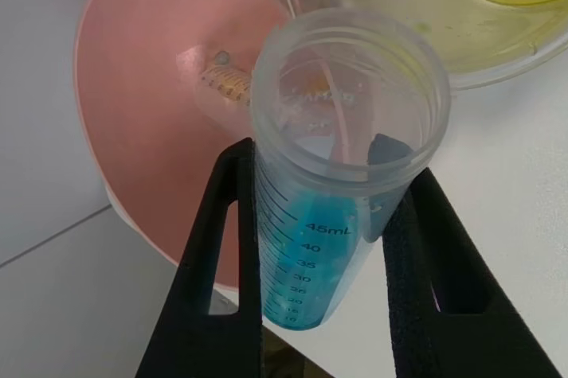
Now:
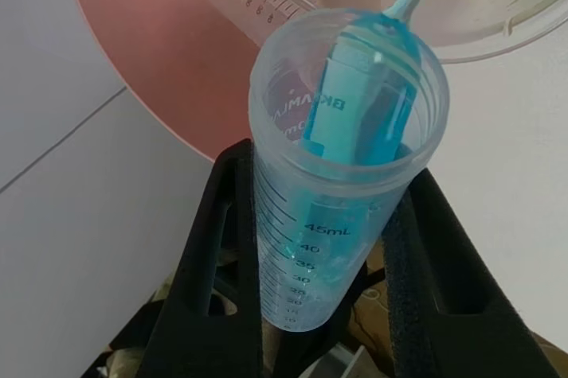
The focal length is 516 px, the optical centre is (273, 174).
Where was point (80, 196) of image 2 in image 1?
[20, 332]
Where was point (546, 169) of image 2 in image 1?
[536, 297]
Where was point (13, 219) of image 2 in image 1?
out of view
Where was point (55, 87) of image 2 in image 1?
[24, 198]
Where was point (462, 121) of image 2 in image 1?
hidden
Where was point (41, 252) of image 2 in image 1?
out of view
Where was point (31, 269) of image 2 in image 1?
out of view
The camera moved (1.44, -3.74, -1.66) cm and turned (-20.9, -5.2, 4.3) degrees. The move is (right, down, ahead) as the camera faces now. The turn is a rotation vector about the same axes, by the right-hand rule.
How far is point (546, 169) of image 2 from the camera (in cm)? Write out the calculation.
Same point in image 1: (536, 297)
Lens distortion: small
Without the rotation = (536, 297) rotated by (20.9, 5.2, -4.3) degrees = (596, 85)
Disparity in y = 85 - 169 = -84 px
Pixels from centre = 85 - 174 = -89 px
Depth = (focal length * move down - pixels from centre * move ahead) / disparity = (516 * (-3.74) - (-89) * (-1.66)) / (-84) = (-1929.84 - 147.74) / (-84) = -2077.58 / (-84) = 24.7 cm
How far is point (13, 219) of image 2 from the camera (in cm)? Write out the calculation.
Same point in image 1: out of view, so can't triangulate
Depth ~ 39.7 cm
